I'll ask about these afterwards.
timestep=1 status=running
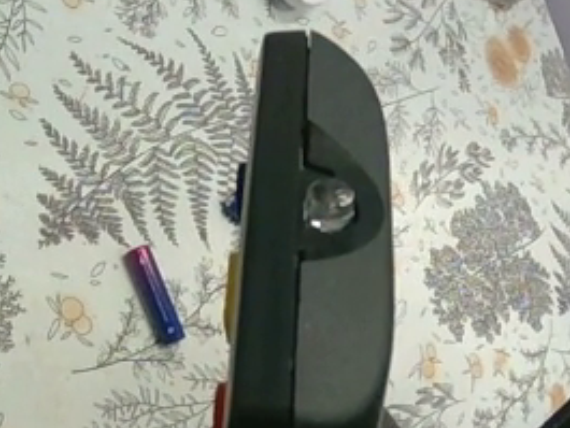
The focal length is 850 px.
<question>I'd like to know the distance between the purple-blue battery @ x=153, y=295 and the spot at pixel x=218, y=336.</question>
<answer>About 0.040 meters.</answer>
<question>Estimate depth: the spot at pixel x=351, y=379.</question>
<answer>About 0.068 meters.</answer>
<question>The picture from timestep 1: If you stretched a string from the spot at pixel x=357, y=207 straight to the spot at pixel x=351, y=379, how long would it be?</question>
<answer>About 0.016 meters.</answer>
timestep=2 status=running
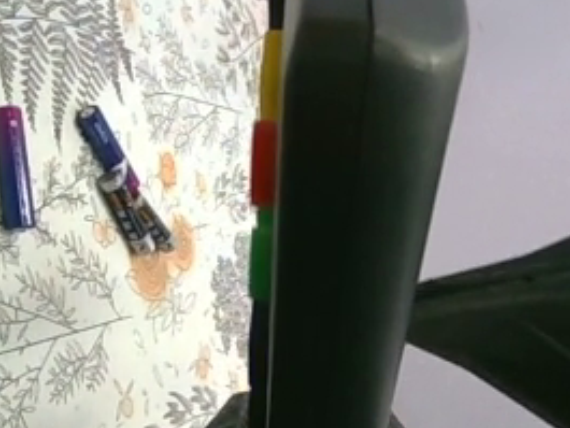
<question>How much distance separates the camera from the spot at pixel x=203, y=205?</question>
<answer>About 0.484 meters.</answer>
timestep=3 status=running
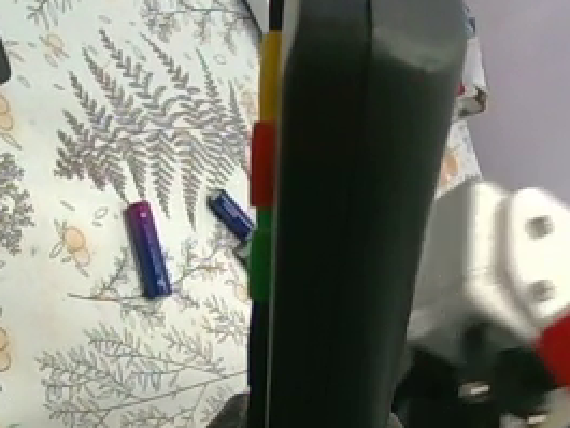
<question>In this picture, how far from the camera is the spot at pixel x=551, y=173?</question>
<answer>About 0.807 meters.</answer>
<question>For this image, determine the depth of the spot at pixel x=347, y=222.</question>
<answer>About 0.063 meters.</answer>
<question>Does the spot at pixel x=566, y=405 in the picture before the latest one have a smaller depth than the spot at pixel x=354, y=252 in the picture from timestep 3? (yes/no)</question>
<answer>No.</answer>
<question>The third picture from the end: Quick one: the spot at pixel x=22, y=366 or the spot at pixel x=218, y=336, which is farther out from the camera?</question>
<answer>The spot at pixel x=218, y=336.</answer>
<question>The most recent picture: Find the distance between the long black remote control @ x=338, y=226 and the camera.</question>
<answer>About 0.063 meters.</answer>
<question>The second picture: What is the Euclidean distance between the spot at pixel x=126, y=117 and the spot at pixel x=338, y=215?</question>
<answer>About 0.356 meters.</answer>
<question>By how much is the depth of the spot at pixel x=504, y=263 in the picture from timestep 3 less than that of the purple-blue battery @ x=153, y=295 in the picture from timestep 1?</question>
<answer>0.154 meters.</answer>
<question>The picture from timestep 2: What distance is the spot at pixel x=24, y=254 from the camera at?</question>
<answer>About 0.310 meters.</answer>
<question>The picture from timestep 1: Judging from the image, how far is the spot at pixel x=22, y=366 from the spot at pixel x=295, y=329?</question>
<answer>About 0.266 meters.</answer>
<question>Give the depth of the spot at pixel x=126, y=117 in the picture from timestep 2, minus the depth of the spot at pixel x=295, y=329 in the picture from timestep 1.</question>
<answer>0.338 meters.</answer>
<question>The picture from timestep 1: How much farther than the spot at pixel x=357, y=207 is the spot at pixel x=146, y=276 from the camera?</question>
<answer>About 0.277 meters.</answer>
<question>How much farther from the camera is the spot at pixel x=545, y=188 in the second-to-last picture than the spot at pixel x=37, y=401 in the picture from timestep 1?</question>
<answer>0.449 meters.</answer>
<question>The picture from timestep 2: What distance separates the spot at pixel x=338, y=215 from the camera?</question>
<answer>About 0.064 meters.</answer>
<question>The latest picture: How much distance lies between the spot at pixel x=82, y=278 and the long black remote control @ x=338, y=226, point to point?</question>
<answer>About 0.293 meters.</answer>
